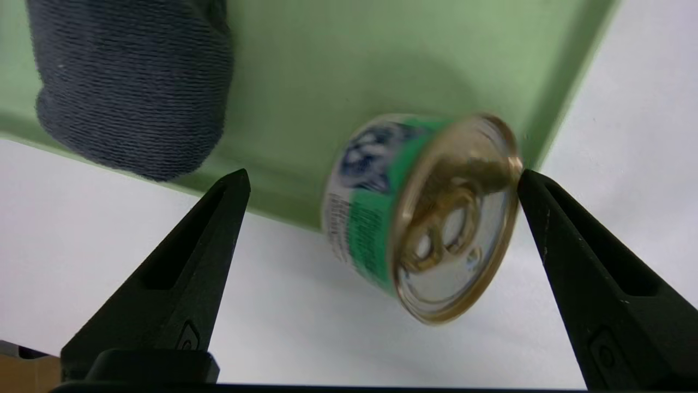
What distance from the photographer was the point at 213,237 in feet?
0.308

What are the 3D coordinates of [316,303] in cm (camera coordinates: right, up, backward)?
(-1.9, -5.3, -18.4)

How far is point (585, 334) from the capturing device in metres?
0.088

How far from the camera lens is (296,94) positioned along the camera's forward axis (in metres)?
0.153

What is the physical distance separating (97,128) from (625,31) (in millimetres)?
191

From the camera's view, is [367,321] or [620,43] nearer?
[620,43]

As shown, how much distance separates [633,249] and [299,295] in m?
0.158

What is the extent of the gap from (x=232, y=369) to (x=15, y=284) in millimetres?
130

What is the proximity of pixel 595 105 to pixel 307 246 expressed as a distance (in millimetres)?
138

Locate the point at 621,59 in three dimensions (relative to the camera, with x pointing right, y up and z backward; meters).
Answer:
(0.104, 0.055, -0.136)

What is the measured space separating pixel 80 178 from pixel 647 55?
0.255m

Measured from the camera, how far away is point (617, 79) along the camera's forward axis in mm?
138

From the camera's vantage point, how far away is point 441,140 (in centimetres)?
10.0

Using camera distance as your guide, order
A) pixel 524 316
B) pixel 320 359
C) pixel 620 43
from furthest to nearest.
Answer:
1. pixel 320 359
2. pixel 524 316
3. pixel 620 43

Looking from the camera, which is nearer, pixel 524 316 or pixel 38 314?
pixel 524 316

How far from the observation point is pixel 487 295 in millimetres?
172

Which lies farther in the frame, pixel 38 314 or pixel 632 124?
pixel 38 314

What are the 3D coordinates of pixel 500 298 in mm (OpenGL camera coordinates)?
(72, -47, -172)

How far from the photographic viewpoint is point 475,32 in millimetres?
138

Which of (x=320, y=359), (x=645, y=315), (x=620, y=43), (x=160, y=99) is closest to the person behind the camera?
(x=645, y=315)

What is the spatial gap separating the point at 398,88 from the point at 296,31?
0.157ft

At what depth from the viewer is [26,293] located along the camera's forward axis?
199 mm

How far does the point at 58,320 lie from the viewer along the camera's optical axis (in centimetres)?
20.3
